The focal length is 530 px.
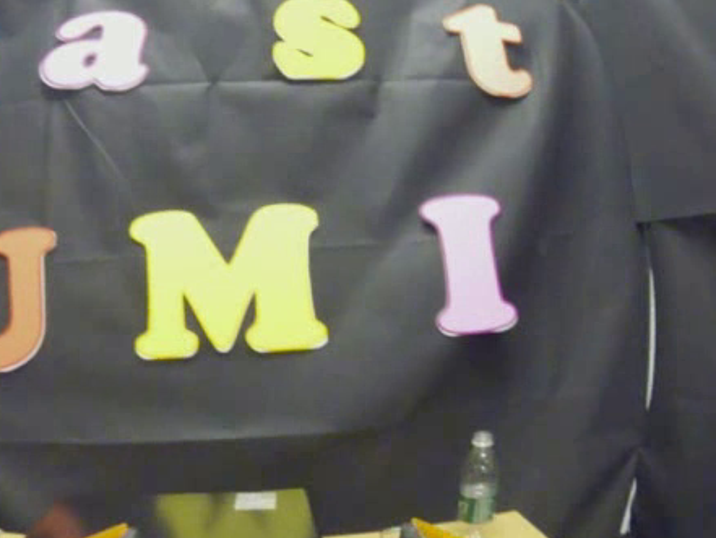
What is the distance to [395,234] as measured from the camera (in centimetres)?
100.1

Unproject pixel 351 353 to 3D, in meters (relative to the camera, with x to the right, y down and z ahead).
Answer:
(-0.010, 0.175, 0.943)

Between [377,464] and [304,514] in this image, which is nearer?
[304,514]

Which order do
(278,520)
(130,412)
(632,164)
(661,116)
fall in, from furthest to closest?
(632,164) > (661,116) > (130,412) > (278,520)

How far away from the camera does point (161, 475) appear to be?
2.736ft

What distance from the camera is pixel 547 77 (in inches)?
43.84

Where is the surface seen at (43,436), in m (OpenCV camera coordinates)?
(-0.583, 0.345, 0.793)

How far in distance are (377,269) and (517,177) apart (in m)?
0.377

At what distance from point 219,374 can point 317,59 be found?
0.753 meters

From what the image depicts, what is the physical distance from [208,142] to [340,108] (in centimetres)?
27.5

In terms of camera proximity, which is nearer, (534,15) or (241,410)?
(241,410)

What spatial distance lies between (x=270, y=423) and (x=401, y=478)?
0.939ft

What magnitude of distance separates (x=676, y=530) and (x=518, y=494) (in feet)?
1.359

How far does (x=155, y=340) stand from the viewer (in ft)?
2.885

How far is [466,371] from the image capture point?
978mm

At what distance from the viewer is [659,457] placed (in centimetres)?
96.9

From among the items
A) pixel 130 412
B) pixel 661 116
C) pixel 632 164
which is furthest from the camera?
pixel 632 164

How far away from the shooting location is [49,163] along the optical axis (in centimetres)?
85.9

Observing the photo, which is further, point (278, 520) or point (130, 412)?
point (130, 412)

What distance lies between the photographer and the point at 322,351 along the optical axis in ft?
3.076

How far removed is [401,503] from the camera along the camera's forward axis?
3.011ft

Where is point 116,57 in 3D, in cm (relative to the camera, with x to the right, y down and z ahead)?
(-46.8, -51.7, 91.1)

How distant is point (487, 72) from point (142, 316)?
0.952m
